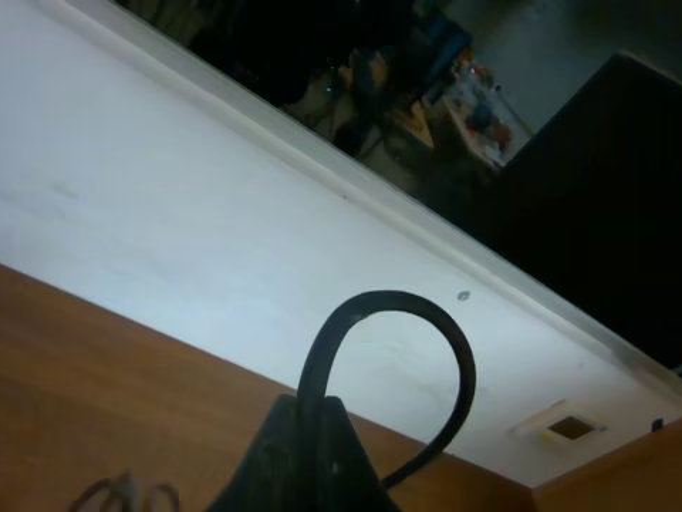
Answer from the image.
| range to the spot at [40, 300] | 24 inches |
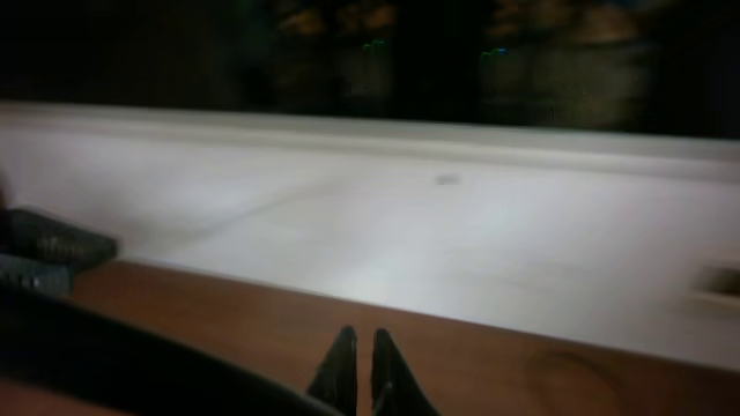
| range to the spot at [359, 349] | 28 inches |
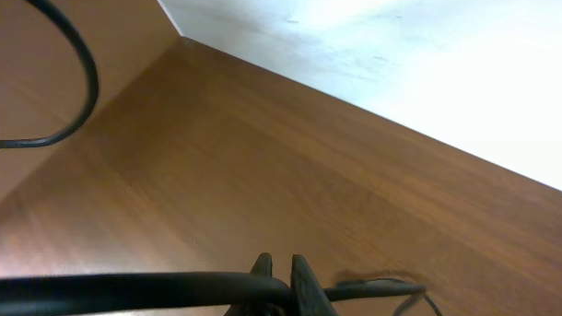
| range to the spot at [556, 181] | 17 inches |
